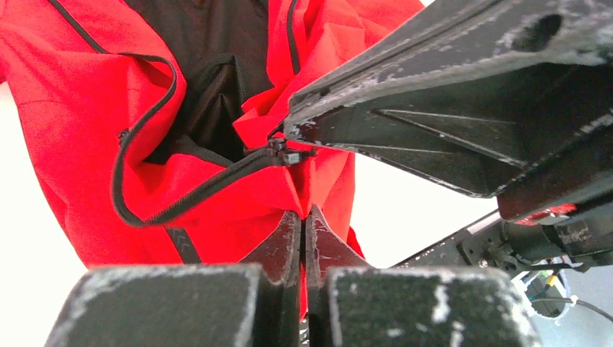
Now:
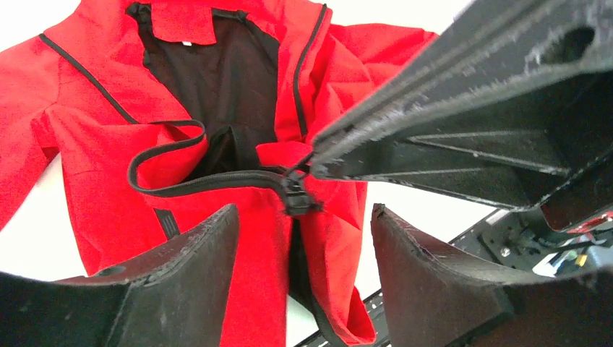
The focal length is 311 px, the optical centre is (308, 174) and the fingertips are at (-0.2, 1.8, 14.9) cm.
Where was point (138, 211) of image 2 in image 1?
[105, 154]
